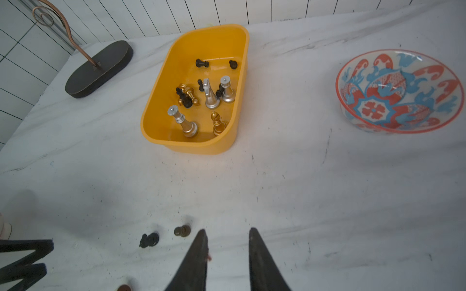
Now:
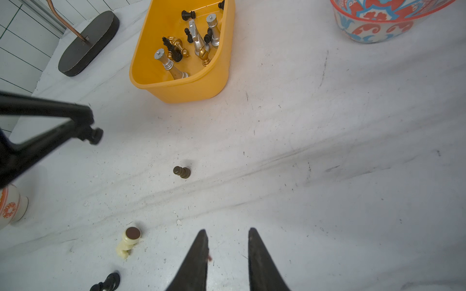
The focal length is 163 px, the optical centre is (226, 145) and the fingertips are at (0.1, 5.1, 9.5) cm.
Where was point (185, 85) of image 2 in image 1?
[195, 147]
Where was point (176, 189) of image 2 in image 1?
[173, 247]
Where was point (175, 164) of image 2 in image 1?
[176, 219]
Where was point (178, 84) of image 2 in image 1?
[188, 146]
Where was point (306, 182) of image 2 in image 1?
[305, 264]
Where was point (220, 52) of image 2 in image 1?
[232, 124]
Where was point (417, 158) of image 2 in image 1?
[412, 260]
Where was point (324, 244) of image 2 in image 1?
out of view
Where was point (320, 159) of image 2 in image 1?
[320, 241]
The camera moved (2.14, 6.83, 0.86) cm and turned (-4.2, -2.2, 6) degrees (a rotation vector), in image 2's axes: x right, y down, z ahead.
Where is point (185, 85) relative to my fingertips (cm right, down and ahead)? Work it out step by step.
Match in image 1: (195, 147)
Lens distortion: small, but non-square pixels can throw off triangulation
Depth by eye ≈ 23.2 cm
Right of the camera ≈ -5.8 cm
Down from the camera ≈ -7.9 cm
Offset = (right, down, depth) - fingertips = (-5.8, -7.9, 23.2) - (0.1, 5.1, 9.5) = (-5.9, -13.0, 13.7) cm
If I closed now, would that point be between the fingertips? no
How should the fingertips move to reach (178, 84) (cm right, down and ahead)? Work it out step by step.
Match in image 1: (188, 146)
Lens distortion: small, but non-square pixels can throw off triangulation
Depth by eye ≈ 22.8 cm
Right of the camera ≈ -6.7 cm
Down from the camera ≈ -7.9 cm
Offset = (right, down, depth) - fingertips = (-6.7, -7.9, 22.8) - (0.1, 5.1, 9.5) = (-6.8, -13.0, 13.3) cm
If I closed now, would that point be between the fingertips? no
